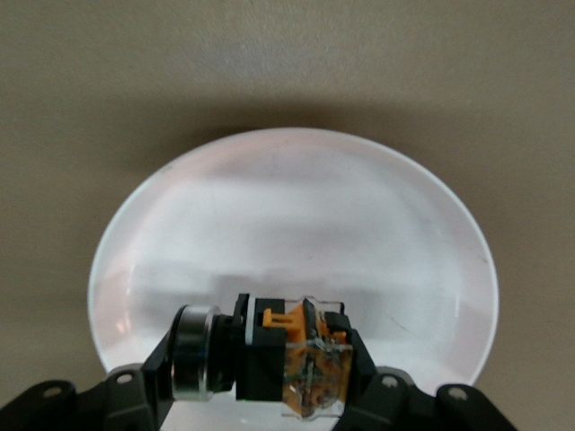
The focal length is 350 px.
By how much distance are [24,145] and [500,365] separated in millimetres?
261

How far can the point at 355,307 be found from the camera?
175 mm

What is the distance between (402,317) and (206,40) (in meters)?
0.156

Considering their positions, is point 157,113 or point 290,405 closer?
point 290,405

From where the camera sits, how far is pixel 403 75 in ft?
0.463

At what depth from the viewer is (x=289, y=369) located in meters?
0.120

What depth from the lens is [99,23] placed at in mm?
136

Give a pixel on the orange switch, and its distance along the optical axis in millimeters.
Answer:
(292, 359), 119 millimeters

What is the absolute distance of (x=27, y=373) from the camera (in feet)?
0.636

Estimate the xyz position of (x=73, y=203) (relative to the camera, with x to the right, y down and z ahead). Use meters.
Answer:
(-0.101, -0.006, 0.161)

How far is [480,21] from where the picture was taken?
5.29 inches

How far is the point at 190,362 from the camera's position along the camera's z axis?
119 mm

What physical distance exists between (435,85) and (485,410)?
0.118 m

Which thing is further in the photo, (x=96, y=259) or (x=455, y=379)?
(x=455, y=379)

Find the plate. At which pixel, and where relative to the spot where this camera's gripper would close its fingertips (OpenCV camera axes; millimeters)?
[296, 224], offset (14, -56, -3)

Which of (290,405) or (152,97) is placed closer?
(290,405)

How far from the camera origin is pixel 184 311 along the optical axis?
5.16 inches

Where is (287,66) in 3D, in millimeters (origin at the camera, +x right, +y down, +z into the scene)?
(-1, -61, 141)
